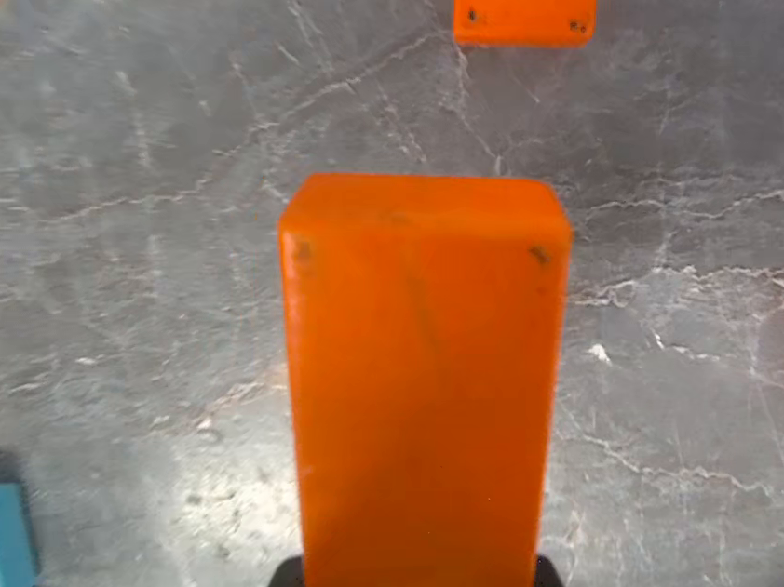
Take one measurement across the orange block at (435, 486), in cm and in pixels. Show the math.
Real size: about 2.9 cm
Edges: (297, 483), (543, 489)
Size in the image = sqrt((543 - 297)^2 + (489 - 483)^2) = 246 px
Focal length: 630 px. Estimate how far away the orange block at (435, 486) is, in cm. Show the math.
Depth = focal length * real size / size in the image = 630 * 2.9 / 246 = 7.4 cm
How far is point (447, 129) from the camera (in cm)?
14.9
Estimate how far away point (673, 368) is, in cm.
15.6
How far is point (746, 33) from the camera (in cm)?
14.2
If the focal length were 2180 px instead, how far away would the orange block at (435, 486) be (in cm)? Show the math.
Depth = focal length * real size / size in the image = 2180 * 2.9 / 246 = 25.7 cm
